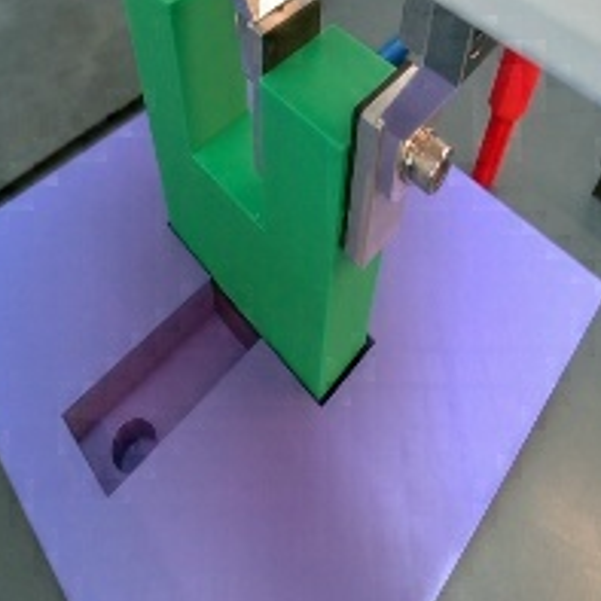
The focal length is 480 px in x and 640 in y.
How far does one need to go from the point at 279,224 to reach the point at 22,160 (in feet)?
0.776

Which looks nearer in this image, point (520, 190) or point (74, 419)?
point (74, 419)

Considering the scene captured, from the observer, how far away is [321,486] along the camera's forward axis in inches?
6.87

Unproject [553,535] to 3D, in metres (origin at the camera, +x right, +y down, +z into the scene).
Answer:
(0.117, 0.081, 0.222)

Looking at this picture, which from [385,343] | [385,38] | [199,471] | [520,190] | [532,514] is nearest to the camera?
[199,471]

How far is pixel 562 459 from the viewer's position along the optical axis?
0.240 m

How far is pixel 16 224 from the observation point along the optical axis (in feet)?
0.742

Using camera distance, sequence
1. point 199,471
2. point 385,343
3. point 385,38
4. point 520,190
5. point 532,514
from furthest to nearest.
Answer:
point 385,38
point 520,190
point 532,514
point 385,343
point 199,471

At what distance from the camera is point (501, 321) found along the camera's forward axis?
0.211 metres

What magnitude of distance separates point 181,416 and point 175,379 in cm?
1.4

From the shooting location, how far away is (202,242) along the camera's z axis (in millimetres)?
211

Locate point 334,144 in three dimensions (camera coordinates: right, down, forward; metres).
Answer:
(0.008, -0.030, 0.121)

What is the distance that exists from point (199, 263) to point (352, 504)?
0.346 ft

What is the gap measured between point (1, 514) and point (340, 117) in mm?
205

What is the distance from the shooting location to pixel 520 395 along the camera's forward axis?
19.5cm

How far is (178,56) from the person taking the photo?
15.9 centimetres

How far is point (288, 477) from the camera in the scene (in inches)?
6.91

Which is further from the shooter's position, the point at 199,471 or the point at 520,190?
the point at 520,190

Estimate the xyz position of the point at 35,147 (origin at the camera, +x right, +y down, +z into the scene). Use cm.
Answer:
(-17.7, -7.6, 31.1)

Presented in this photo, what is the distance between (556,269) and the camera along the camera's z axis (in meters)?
0.226

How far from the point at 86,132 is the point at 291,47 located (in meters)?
0.252

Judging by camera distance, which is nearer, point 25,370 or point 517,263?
point 25,370

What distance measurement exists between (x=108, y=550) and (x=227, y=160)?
0.370 feet
